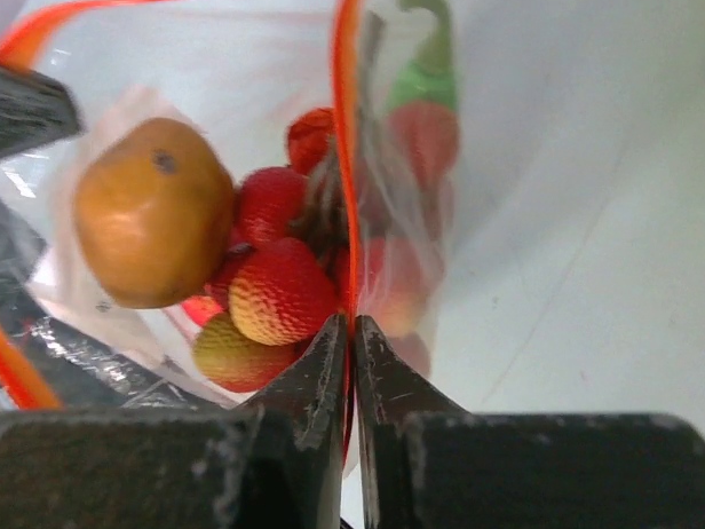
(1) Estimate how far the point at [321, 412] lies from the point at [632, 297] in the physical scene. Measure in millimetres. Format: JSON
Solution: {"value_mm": 293}
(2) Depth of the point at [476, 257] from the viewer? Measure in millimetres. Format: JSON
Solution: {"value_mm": 345}
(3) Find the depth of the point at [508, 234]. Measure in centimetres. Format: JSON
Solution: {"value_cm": 34}
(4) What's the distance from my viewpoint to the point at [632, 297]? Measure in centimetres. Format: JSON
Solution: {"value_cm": 31}
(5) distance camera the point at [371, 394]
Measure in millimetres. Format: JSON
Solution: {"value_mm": 86}
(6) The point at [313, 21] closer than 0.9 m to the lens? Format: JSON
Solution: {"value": true}
